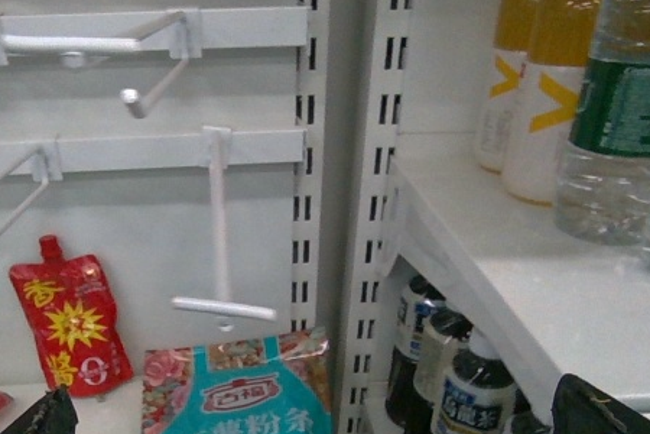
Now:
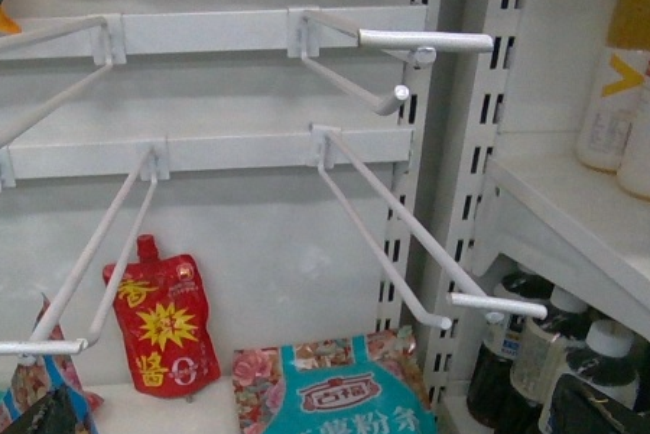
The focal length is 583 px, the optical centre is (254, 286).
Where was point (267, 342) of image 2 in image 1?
[181, 342]
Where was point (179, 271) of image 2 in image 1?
[85, 271]
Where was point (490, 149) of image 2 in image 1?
[392, 150]
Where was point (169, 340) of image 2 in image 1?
[78, 340]
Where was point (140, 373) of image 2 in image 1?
[51, 373]
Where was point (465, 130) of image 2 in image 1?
[366, 131]
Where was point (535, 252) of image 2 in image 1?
[421, 253]
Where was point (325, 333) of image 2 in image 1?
[239, 333]
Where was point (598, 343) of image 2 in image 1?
[477, 345]
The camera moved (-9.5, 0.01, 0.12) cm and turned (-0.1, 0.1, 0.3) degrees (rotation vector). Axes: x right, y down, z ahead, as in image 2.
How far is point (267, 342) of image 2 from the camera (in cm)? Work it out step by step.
In image 1: (181, 342)
Lens distortion: small
With the camera's turn undone = (181, 342) rotated by (0.1, -0.1, -0.3) degrees = (180, 341)
Shift in x = 180 - 267 = -87 px
Pixels from centre = 180 - 254 = -74 px
Depth = (focal length · move right - pixels from centre · move ahead) / shift = (583 · (-9.5) - (-74) · 0.12) / (-87) = (-5538.5 - (-8.88)) / (-87) = -5529.62 / (-87) = 63.6 cm
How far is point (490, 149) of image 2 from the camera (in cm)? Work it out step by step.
In image 1: (392, 150)
Lens distortion: small
With the camera's turn undone = (392, 150) rotated by (0.1, -0.1, -0.3) degrees = (390, 148)
Shift in x = 390 - 490 = -100 px
Pixels from centre = 390 - 254 = 136 px
Depth = (focal length · move right - pixels from centre · move ahead) / shift = (583 · (-9.5) - 136 · 0.12) / (-100) = (-5538.5 - 16.32) / (-100) = -5554.82 / (-100) = 55.5 cm
